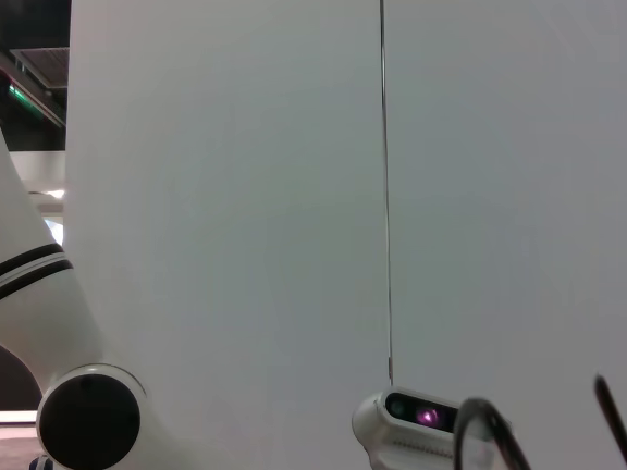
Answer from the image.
measured depth of the surface at (615, 383): 71 centimetres
measured depth of the surface at (179, 190): 76 centimetres
measured depth of the surface at (311, 429): 72 centimetres
measured depth of the surface at (472, 357): 72 centimetres
measured depth of the surface at (12, 387): 452 centimetres
